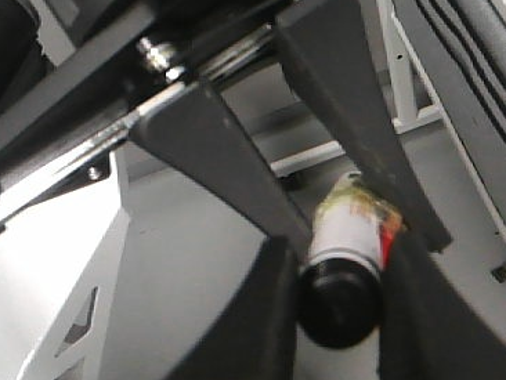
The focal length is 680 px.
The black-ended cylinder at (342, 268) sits 19 millimetres from the gripper's fingertips.
